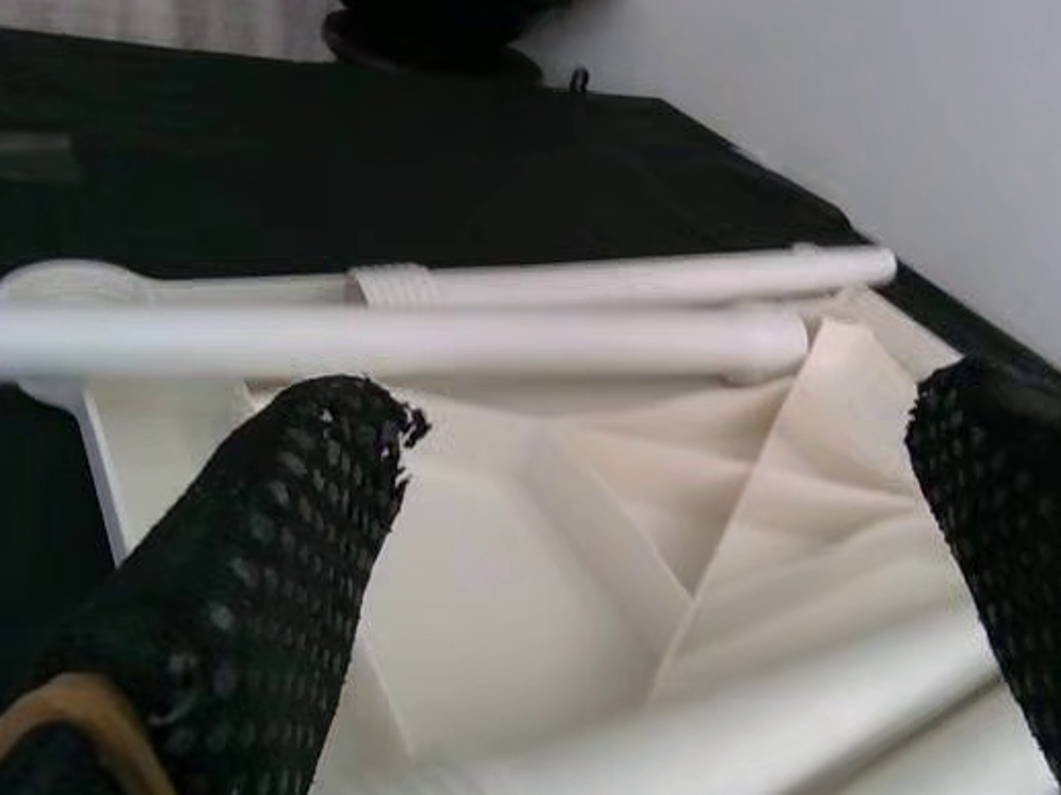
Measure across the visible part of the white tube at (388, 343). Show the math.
Real size ≈ 2.3 cm
Opposite edges: (388, 312), (388, 375)
Size in pixels = 375 − 312 = 63 px
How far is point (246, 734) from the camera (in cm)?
6.3
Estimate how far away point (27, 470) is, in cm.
27.2
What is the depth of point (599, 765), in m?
0.175
